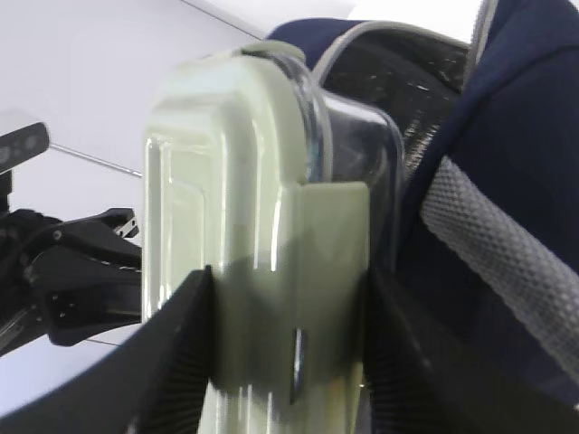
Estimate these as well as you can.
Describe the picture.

Black gripper fingers hold a clear container with a pale green lid beside a navy fabric bag with grey trim, with black knobbed objects at the left on a white surface.

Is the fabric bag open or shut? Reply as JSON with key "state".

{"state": "open"}

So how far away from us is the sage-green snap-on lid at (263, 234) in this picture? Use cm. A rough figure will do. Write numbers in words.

Ten centimetres.

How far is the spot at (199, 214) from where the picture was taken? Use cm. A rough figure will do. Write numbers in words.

Twelve centimetres.

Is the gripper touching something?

Yes, it is.

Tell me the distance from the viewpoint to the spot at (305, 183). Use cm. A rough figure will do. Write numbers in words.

Ten centimetres.

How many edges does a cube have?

12 edges

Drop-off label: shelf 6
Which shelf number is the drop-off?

Shelf 6

